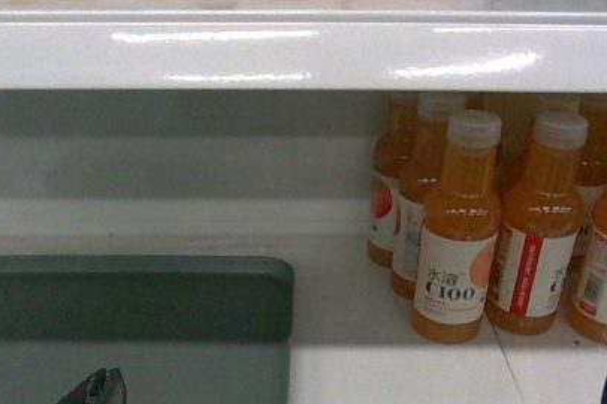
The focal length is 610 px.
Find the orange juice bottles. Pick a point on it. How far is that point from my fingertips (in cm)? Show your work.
Where the fingertips would meet: pixel (363, 387), depth: about 10.1 cm
Orange juice bottles: pixel (537, 229), depth: about 49.4 cm
Forward = object depth - fingertip depth = 49.4 - 10.1 = 39.3 cm
Right of the fingertips: about 17.8 cm
Down from the fingertips: about -4.0 cm
Distance = sqrt(forward^2 + right^2 + down^2) = sqrt(39.3^2 + 17.8^2 + (-4.0)^2) = 43.3 cm
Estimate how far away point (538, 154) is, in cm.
48.4
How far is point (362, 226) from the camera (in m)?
0.689
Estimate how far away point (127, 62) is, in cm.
25.0
